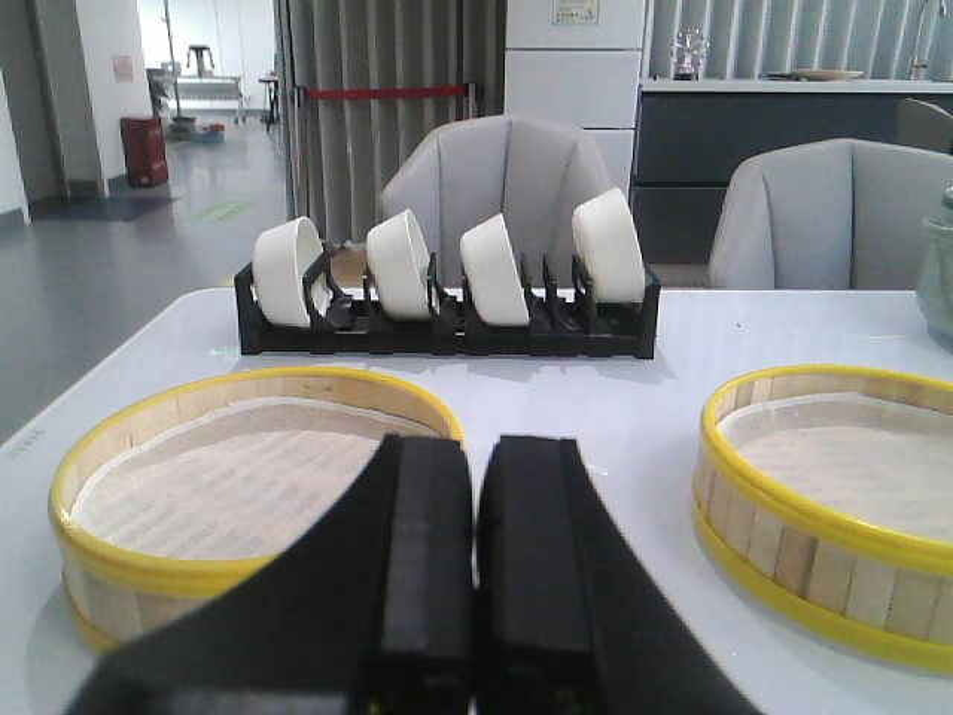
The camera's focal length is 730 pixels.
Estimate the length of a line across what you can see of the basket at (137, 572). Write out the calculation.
Physical size ~ 22.2 cm
Opposite edges: (62, 565), (383, 376)
Apparent size = sqrt((383 - 62)**2 + (565 - 376)**2) = 373 px
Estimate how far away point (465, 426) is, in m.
0.577
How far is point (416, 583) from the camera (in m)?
0.080
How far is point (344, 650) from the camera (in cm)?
6.7
